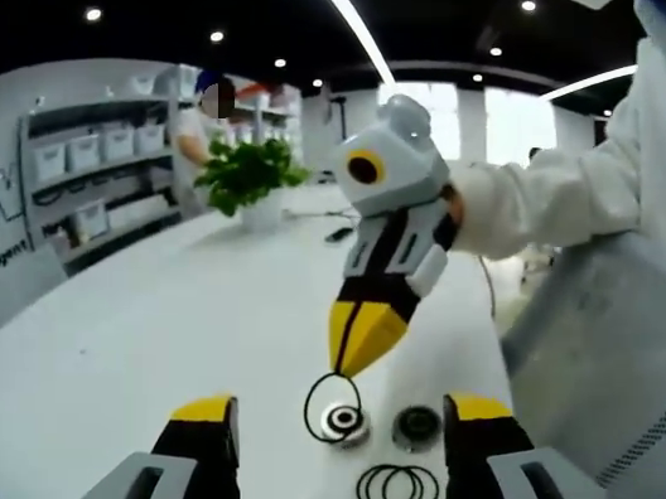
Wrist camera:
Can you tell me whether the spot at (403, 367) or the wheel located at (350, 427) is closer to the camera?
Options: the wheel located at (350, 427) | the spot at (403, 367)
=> the wheel located at (350, 427)
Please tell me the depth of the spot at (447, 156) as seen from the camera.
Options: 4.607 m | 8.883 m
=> 4.607 m
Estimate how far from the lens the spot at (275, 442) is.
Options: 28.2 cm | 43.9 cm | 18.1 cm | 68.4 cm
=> 18.1 cm
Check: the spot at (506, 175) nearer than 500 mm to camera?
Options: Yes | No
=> Yes
